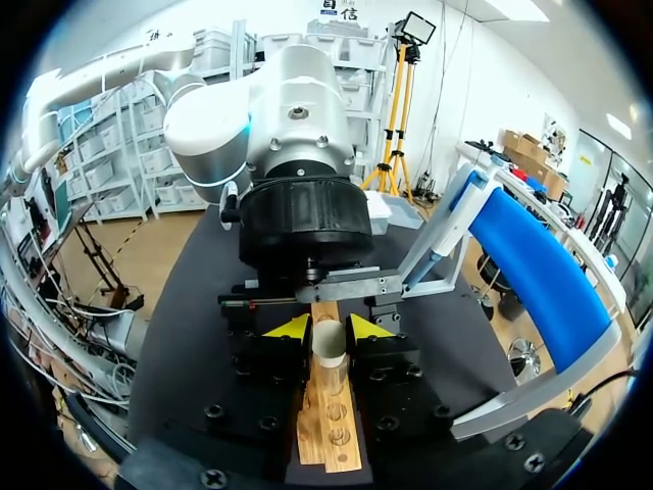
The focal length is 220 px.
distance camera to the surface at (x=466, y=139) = 85.4 in.
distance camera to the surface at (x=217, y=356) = 10.9 in.
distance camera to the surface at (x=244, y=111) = 7.0 in.
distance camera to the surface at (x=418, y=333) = 13.1 in.
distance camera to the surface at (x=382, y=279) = 5.6 in.
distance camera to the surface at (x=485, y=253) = 38.8 in.
